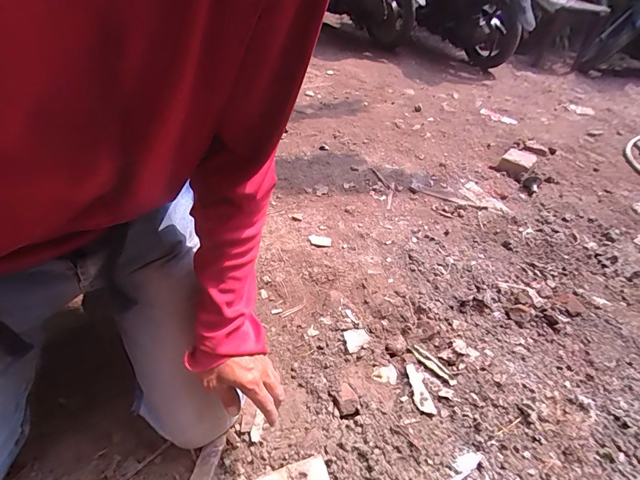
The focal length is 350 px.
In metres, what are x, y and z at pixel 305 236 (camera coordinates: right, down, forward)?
(-0.038, -0.010, 0.945)

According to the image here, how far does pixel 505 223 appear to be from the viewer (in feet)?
3.630

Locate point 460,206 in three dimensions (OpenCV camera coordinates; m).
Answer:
(0.460, -0.109, 1.131)

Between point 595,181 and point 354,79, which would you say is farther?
point 354,79

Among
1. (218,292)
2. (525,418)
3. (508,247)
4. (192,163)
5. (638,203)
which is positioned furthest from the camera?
(638,203)

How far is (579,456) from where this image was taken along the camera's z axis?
593mm

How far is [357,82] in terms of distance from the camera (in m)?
1.984

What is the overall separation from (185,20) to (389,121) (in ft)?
4.921

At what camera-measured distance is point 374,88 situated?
6.407ft

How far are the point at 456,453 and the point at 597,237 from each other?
3.247 feet

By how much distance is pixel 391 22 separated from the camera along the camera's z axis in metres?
2.497

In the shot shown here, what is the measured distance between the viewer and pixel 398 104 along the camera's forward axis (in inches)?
70.02

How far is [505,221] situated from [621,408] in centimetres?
59.4

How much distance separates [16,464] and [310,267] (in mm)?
609

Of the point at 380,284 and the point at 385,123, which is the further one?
the point at 385,123

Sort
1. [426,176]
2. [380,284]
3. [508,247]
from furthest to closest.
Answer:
[426,176] > [508,247] > [380,284]

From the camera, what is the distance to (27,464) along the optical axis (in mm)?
512

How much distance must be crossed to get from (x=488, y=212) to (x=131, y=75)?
1.129 meters

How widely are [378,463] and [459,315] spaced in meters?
0.385

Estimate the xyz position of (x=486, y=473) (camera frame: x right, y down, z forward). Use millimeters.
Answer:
(269, 375, 556)

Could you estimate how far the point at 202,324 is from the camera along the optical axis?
0.430 meters

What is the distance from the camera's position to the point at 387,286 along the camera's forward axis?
2.746 ft

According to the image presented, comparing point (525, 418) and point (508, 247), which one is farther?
point (508, 247)
